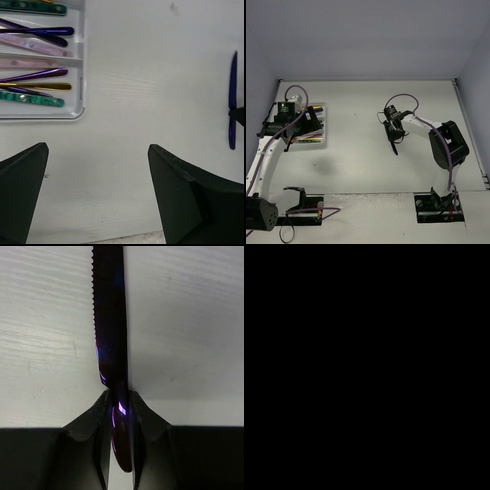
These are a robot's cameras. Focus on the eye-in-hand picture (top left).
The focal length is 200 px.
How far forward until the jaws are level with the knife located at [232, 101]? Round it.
The knife located at [232, 101] is 22 cm ahead.
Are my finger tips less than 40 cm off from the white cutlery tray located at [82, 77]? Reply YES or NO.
YES
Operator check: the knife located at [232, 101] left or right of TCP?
I'd say right.
